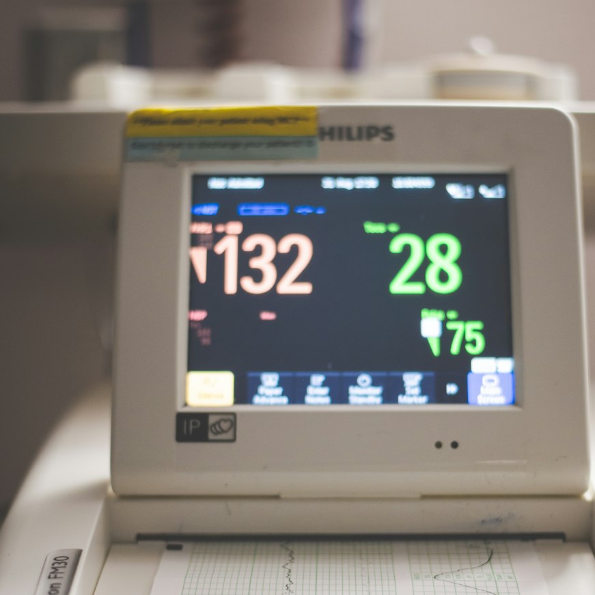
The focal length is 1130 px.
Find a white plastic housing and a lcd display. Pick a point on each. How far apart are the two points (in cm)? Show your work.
White plastic housing: at (358, 431), depth ≈ 45.8 cm
Lcd display: at (349, 292), depth ≈ 47.1 cm
Difference in the image plane ≈ 5.8 cm
Depth difference = 47.1 − 45.8 = 1.3 cm
Total distance = √(difference in the image plane² + depth difference²) = √(5.8² + 1.3²) = 5.9 cm
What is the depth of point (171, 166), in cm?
46.7
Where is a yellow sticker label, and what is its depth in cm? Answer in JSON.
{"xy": [225, 122], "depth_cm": 46.8}
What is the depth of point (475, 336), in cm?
46.7
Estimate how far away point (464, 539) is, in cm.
46.6
